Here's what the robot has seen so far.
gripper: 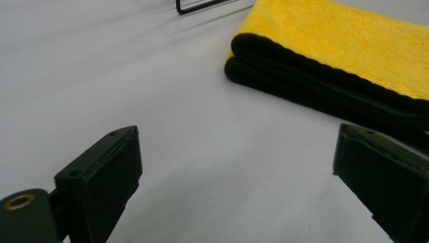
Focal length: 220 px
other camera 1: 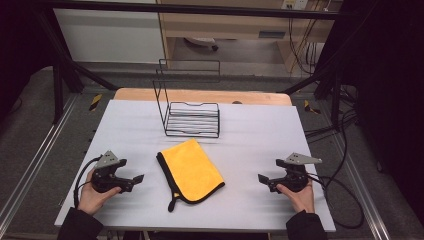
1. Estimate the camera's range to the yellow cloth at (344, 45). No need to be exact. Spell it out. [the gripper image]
Nineteen centimetres.
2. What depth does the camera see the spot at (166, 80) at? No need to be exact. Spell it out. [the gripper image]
Eighteen centimetres.
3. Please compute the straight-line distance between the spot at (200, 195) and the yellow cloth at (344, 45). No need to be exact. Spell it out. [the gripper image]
Eighteen centimetres.
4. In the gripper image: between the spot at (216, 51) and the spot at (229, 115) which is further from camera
The spot at (216, 51).
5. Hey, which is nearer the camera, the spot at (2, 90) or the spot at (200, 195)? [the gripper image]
The spot at (200, 195).
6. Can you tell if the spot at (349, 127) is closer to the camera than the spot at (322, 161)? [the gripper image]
Yes.
